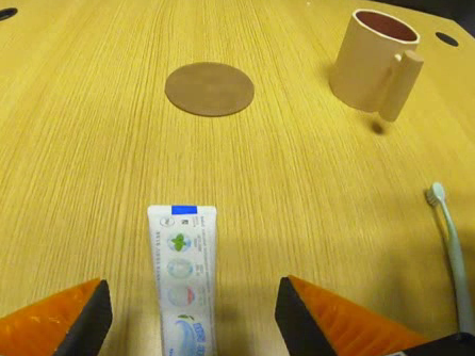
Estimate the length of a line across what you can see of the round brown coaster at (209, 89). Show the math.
Actual span ~ 8.9 cm
Edges: (165, 89), (254, 89)
Apparent span = 254 - 165 = 89 px
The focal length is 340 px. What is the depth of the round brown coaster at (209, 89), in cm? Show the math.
Depth = focal length * actual span / apparent span = 340 * 8.9 / 89 = 34.0 cm
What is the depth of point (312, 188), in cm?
25.9
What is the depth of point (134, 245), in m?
0.22
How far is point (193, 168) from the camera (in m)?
0.27
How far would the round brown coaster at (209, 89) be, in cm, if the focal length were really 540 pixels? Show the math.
Depth = focal length * actual span / apparent span = 540 * 8.9 / 89 = 54.0 cm
